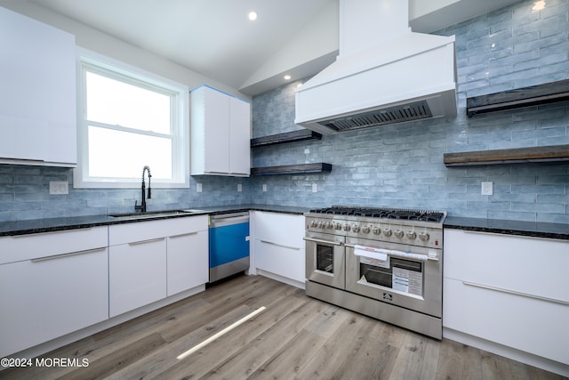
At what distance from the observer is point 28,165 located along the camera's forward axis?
6.56 ft

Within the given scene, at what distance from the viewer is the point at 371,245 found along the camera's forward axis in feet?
7.04

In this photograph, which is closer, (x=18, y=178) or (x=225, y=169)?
(x=18, y=178)

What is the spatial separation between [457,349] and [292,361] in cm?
122

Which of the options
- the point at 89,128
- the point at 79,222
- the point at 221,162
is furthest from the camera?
the point at 221,162

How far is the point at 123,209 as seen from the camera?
256cm

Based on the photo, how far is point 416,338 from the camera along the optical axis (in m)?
1.89

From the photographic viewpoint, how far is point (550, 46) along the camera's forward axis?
189 centimetres

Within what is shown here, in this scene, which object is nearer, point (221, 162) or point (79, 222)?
point (79, 222)

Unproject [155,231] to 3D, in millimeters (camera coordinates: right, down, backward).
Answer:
(-1226, 396, -2258)

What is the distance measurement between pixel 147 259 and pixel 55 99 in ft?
4.87

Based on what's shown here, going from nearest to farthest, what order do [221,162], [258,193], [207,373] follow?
[207,373]
[221,162]
[258,193]

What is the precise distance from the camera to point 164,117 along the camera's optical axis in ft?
10.2

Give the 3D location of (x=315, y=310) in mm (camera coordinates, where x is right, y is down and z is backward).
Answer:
(300, 1176, -2334)

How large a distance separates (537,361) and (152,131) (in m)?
4.04

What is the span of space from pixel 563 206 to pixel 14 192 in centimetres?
434

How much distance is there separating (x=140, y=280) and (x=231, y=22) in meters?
2.90

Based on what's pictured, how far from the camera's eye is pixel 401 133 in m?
2.59

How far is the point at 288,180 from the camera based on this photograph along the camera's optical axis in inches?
142

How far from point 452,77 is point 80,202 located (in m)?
3.32

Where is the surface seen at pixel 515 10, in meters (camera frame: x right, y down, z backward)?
(1.95, -1.52, -2.02)

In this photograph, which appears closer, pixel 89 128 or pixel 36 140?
pixel 36 140

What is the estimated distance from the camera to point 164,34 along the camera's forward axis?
2641mm
